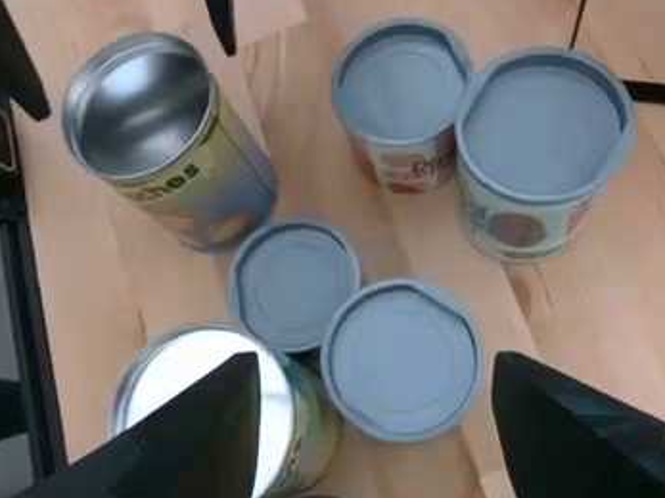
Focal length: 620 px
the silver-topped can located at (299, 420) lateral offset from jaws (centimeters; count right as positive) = -2.0
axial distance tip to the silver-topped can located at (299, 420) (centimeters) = 8.7
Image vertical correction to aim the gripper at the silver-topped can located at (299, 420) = down
